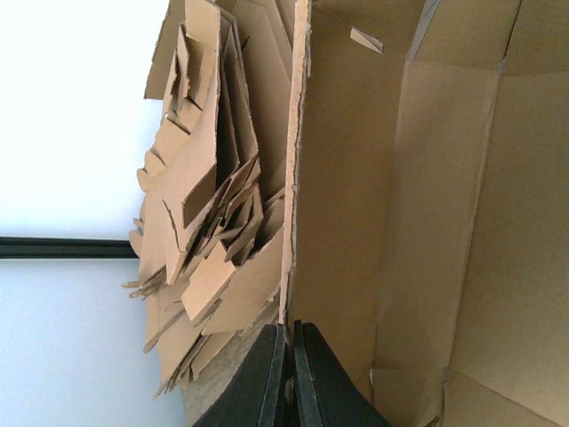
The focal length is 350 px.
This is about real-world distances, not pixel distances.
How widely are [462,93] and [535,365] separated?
0.144m

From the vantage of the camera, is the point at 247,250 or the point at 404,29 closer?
the point at 404,29

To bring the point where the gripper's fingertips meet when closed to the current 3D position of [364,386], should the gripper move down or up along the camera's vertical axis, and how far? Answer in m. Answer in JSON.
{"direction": "down", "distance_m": 0.068}

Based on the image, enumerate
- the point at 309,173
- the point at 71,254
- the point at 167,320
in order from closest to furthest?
the point at 309,173
the point at 167,320
the point at 71,254

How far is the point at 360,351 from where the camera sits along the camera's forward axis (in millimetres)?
195

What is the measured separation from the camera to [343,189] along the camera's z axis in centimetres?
15.0

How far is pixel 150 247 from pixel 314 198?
0.414 metres

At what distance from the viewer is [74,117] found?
50.3 cm

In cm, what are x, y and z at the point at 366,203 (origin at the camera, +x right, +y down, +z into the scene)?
(3.9, -0.7, 17.3)

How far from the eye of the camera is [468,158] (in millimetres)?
190

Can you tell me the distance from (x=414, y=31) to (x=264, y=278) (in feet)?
0.681

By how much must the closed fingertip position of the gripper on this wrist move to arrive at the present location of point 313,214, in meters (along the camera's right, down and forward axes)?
(0.009, -0.035, 0.035)

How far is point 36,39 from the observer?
1.362 ft

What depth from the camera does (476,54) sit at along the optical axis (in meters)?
0.169

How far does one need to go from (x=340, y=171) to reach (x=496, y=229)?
0.347 feet

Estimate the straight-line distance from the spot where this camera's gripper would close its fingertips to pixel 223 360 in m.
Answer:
0.398

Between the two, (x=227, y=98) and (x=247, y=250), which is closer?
(x=247, y=250)

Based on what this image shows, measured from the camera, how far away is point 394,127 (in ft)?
0.605

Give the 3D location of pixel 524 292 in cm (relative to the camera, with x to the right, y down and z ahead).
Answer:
(12.4, 3.9, 18.0)

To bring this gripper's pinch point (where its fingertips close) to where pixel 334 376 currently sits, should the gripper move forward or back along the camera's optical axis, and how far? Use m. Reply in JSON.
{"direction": "back", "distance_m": 0.032}

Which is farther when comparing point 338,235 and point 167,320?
point 167,320

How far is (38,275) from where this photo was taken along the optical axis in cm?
62.3

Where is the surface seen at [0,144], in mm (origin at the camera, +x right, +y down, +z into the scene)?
(-410, -103, 490)

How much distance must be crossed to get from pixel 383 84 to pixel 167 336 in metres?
0.440

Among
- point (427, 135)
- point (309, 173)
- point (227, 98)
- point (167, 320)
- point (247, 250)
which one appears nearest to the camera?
point (309, 173)

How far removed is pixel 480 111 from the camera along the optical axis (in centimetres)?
18.3

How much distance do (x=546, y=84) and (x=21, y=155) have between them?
2.062 ft
